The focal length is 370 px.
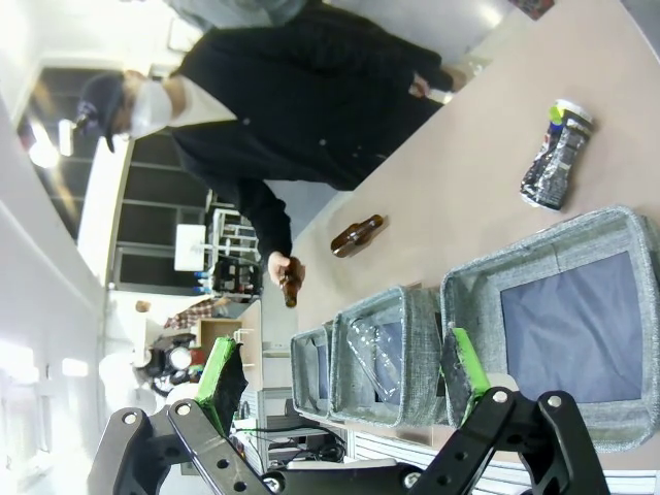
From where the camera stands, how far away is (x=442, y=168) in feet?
2.065

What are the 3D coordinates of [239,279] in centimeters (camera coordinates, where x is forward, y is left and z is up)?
(470.1, 115.7, -32.8)

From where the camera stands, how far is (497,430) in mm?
83

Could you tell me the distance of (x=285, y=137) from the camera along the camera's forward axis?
901mm

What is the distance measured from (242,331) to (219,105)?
1.864 m

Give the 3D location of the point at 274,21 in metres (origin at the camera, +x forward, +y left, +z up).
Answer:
(1.139, 0.196, 0.820)

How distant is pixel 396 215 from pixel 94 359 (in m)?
4.655

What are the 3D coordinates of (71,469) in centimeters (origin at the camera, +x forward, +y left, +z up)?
(243.2, 236.2, -196.6)

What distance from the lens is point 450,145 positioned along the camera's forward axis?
0.613 meters

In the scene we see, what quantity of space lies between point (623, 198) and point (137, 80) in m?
0.946

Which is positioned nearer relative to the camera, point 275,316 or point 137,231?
point 275,316

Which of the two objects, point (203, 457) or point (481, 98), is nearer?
point (203, 457)

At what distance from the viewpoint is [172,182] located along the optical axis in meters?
5.809

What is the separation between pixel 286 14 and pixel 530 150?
108.8cm

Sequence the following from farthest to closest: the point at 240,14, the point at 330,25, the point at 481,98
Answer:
the point at 330,25
the point at 240,14
the point at 481,98

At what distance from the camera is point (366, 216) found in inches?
34.46

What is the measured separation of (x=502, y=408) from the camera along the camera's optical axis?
9.0 centimetres

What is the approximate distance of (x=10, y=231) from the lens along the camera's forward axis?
204.4 centimetres

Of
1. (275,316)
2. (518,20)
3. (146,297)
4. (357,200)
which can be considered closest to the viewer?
(357,200)

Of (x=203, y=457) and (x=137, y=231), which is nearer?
(x=203, y=457)

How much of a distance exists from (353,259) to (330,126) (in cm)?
33.8

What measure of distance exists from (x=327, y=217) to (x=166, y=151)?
5.782 metres

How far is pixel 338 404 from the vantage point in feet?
2.410
